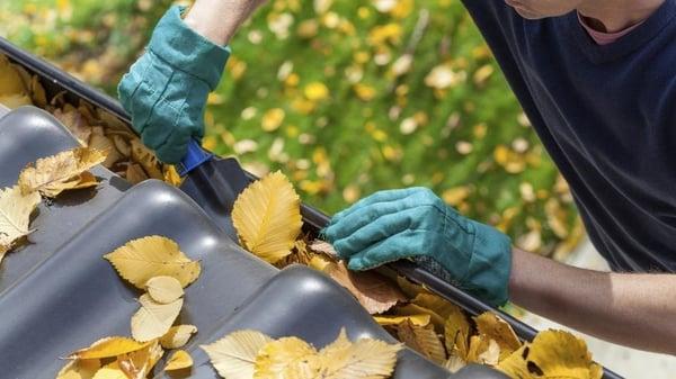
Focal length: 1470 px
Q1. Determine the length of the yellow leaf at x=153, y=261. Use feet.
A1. 0.3ft

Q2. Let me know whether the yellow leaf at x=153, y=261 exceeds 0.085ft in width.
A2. Yes

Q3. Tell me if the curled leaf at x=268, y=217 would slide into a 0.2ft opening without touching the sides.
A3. No

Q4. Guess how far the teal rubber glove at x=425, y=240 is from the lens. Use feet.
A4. 5.2ft

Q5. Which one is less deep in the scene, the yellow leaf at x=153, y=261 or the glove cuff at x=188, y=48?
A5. The yellow leaf

